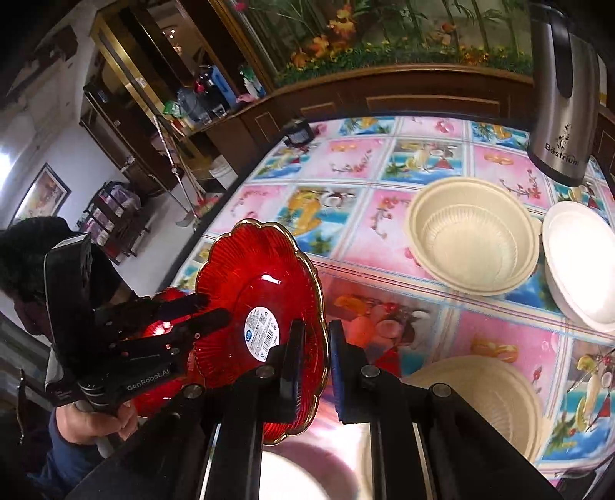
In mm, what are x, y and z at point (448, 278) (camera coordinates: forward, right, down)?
(177, 114, 11)

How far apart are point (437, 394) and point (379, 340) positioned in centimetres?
15.7

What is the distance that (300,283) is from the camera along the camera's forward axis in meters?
0.156

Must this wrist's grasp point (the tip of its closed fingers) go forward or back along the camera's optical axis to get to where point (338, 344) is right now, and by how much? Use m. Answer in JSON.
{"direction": "back", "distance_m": 0.031}

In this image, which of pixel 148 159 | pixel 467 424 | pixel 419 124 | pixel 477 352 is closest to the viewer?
pixel 467 424

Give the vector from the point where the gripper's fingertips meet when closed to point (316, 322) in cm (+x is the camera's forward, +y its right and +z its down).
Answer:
(0.4, 0.0, -0.3)

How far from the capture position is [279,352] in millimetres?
93

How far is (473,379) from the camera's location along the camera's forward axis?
13.6 centimetres

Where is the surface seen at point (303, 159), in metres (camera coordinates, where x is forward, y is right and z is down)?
(0.454, -0.021, -0.217)

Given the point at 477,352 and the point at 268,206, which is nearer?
the point at 477,352

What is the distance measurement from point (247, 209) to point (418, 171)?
30.9 centimetres

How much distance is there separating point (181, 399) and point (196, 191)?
2.418m

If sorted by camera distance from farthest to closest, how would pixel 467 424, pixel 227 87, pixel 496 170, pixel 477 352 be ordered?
1. pixel 227 87
2. pixel 496 170
3. pixel 477 352
4. pixel 467 424

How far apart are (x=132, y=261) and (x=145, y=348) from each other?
10.564ft

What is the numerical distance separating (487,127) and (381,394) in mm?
513

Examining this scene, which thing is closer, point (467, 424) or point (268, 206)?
point (467, 424)

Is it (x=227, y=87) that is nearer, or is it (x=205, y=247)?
(x=205, y=247)

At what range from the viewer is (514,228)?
18.5 cm

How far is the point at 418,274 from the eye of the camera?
236 mm

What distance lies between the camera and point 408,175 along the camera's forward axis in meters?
0.319

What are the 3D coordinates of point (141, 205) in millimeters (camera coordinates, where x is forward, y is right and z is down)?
(3035, -2822, -980)

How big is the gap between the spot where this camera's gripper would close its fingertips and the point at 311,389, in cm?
3.6

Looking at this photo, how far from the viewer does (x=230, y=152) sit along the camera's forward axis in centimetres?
154.2

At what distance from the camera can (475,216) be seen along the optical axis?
0.761ft

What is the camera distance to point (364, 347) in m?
0.218

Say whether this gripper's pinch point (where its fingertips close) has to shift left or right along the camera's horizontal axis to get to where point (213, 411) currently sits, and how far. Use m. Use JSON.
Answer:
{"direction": "left", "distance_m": 0.036}

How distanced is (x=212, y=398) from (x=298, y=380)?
3.3 cm
